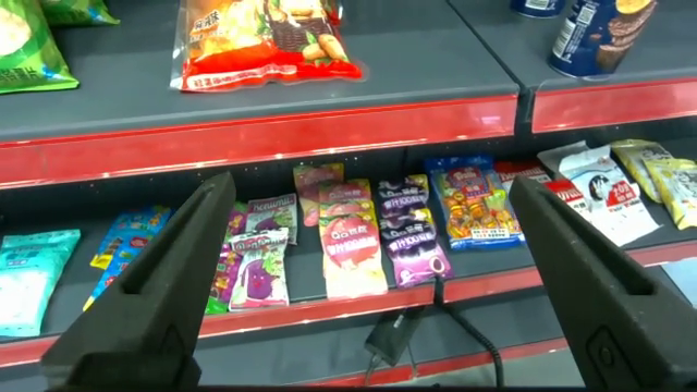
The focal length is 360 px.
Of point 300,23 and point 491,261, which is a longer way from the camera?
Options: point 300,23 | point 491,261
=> point 491,261
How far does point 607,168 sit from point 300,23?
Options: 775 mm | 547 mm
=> 775 mm
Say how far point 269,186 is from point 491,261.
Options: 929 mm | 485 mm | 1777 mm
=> 485 mm
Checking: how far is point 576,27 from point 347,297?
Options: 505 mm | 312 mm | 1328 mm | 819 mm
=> 505 mm
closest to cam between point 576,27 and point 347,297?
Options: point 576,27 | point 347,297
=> point 576,27
